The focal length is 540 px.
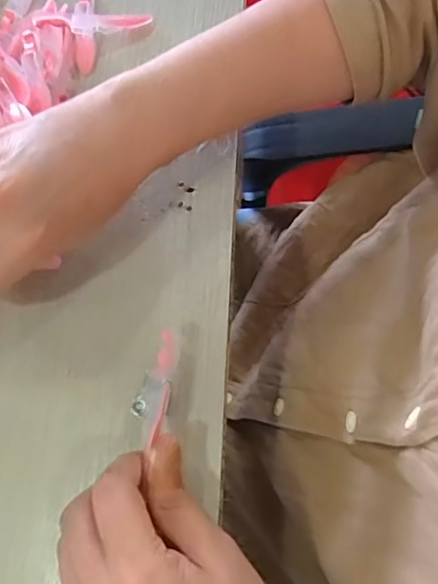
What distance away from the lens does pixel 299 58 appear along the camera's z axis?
27.6cm

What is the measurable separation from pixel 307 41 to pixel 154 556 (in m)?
0.252

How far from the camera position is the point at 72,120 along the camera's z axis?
26.4 cm

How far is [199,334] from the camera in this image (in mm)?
314

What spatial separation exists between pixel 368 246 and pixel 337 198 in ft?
0.209

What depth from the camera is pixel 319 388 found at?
338 millimetres

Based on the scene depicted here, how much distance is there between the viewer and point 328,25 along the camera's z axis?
10.57 inches

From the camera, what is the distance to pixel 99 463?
0.308 metres

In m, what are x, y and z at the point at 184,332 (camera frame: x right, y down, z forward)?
(-0.018, 0.019, 0.314)

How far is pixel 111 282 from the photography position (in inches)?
12.88

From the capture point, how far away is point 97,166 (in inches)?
10.43

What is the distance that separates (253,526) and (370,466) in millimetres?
123

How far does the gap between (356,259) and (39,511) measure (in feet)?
0.824

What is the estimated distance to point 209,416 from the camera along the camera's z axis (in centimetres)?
30.5

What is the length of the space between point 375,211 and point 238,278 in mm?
132

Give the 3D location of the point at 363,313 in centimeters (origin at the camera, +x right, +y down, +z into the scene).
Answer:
(9.2, 1.1, 34.3)

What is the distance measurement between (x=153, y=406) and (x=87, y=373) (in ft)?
0.184

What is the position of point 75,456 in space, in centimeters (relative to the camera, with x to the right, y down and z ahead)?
(-7.6, 8.4, 31.3)
